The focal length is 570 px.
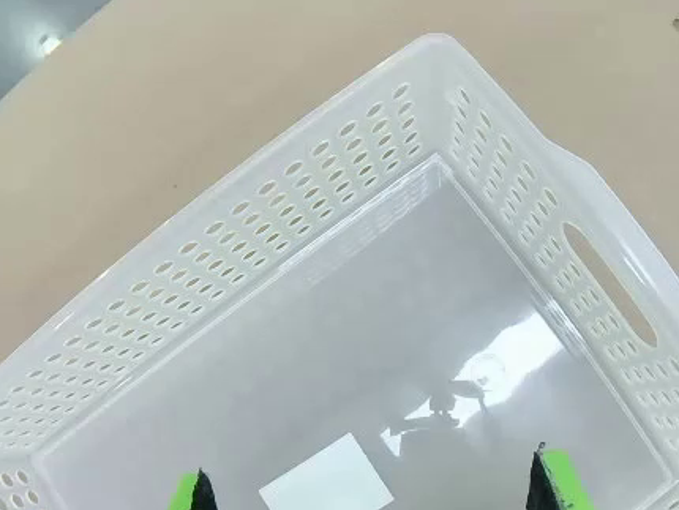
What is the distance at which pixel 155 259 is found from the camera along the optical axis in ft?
0.631

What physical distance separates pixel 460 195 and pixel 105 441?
0.204 m

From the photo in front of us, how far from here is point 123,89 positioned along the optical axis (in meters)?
0.293

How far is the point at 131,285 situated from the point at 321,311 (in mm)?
86

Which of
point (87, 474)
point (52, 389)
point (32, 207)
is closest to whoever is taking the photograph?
point (52, 389)

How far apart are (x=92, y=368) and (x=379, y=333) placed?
12.6cm

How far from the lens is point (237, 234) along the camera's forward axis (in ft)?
0.696

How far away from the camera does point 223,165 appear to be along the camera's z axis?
272mm

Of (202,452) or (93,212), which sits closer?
(202,452)

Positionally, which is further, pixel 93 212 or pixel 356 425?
pixel 93 212

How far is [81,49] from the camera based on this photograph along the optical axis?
306 millimetres

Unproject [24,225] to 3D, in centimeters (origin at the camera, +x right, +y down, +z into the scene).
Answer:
(-17.6, -1.9, 28.7)

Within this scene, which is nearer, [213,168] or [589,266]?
[589,266]

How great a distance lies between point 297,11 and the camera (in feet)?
0.930

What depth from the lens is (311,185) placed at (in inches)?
8.46

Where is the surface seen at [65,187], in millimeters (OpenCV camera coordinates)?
(-149, -39, 287)

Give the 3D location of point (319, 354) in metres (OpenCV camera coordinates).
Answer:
(-0.009, 0.043, 0.245)

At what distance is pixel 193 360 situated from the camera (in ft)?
0.830

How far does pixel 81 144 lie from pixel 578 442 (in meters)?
0.290

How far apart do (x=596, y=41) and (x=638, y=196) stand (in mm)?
83

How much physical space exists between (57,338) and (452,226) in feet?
0.552

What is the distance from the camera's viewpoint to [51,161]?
29.2cm

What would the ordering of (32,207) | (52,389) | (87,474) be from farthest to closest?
(32,207), (87,474), (52,389)
